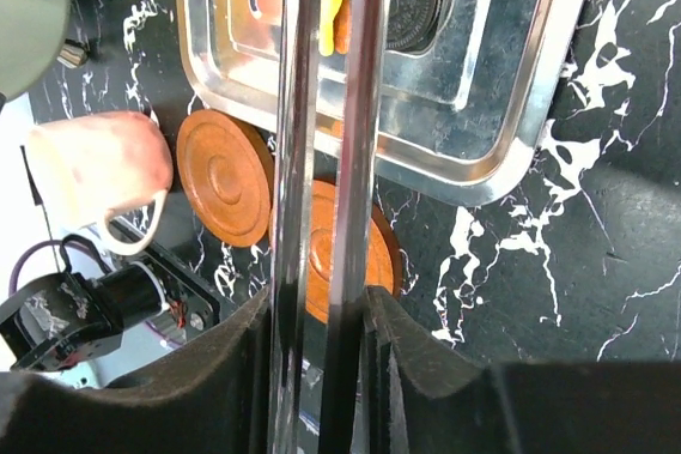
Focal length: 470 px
**Question:** What's the lateral misalignment of the brown saucer at (223, 155) relative to the jaws in m? Digits only. Count left as positive.
**Answer:** +0.08

**Question:** The brown saucer at (223, 155): still ahead of the fingertips after they advance 0.4m in the direction they face? (Y/N)
**Answer:** N

